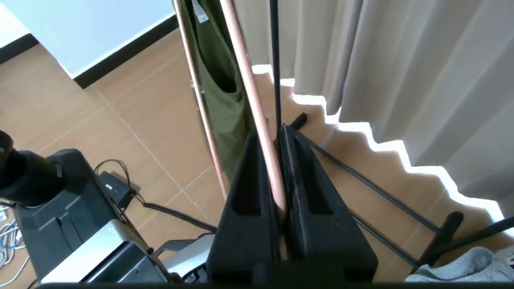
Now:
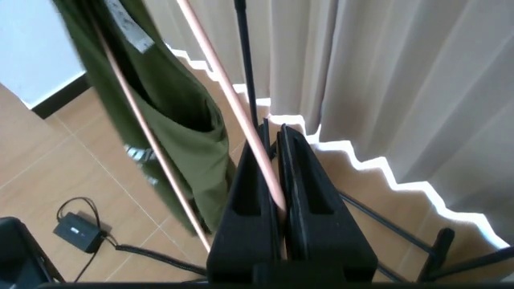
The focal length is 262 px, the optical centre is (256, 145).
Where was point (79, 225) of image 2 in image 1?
[113, 183]
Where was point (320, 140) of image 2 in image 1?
[340, 121]
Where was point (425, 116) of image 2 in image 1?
[442, 96]
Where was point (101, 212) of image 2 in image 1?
[131, 173]
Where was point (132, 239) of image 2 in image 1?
[158, 199]
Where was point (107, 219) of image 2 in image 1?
[136, 180]
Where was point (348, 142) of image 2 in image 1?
[367, 124]
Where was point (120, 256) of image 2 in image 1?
[147, 212]
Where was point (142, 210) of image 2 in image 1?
[168, 175]
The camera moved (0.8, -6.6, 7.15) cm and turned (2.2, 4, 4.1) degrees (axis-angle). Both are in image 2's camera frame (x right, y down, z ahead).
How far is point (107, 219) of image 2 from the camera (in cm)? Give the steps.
Same point in image 1: (136, 180)
Lens distortion: small
Without the rotation = (136, 180) rotated by (-2.2, -4, -4.1) degrees = (116, 201)
Disparity in y = 201 − 219 = -18 px
Pixels from centre = 201 − 145 = 56 px
Depth = (focal length × move down − pixels from centre × move ahead) / disparity = (262 × (-6.6) − 56 × 7.15) / (-18) = (-1729.2 − 400.4) / (-18) = -2129.6 / (-18) = 118.3 cm
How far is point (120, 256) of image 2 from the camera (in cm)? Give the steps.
Same point in image 1: (147, 212)
Lens distortion: small
Without the rotation = (147, 212) rotated by (-2.2, -4, -4.1) degrees = (129, 234)
Disparity in y = 234 − 256 = -22 px
Pixels from centre = 234 − 145 = 89 px
Depth = (focal length × move down − pixels from centre × move ahead) / disparity = (262 × (-6.6) − 89 × 7.15) / (-22) = (-1729.2 − 636.35) / (-22) = -2365.55 / (-22) = 107.5 cm
